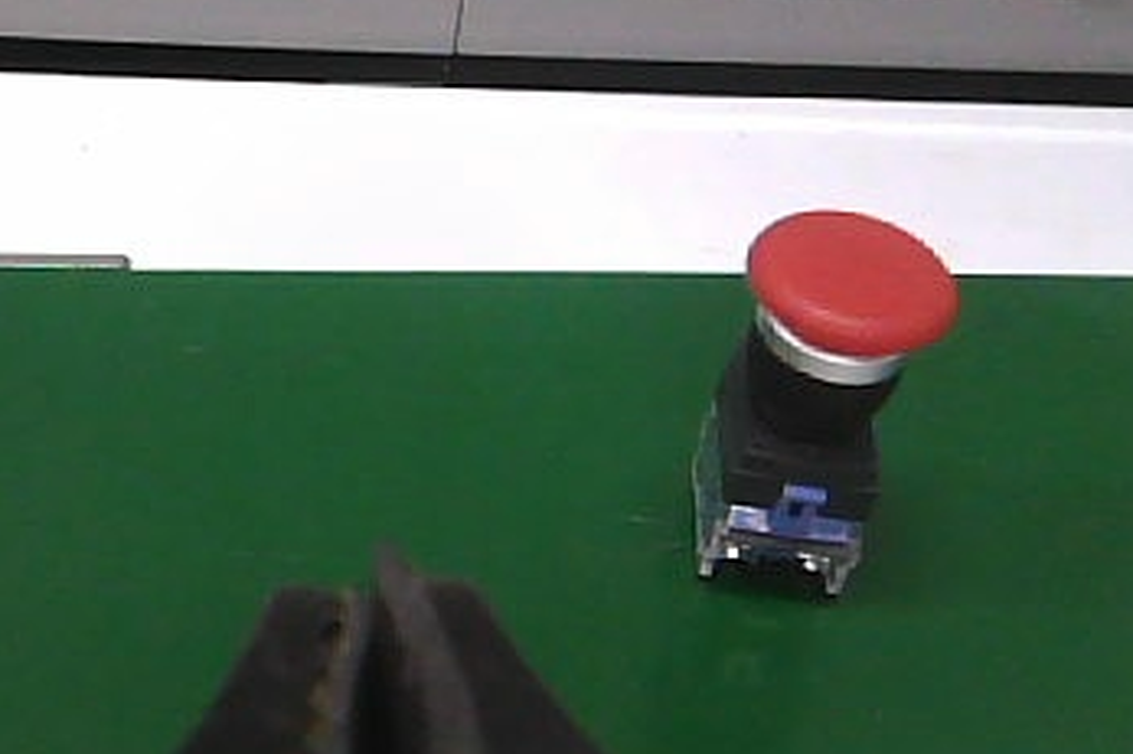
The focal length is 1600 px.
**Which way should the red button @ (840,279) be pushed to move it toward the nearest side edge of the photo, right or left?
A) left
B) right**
B) right

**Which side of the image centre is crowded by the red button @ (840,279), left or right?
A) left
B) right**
B) right

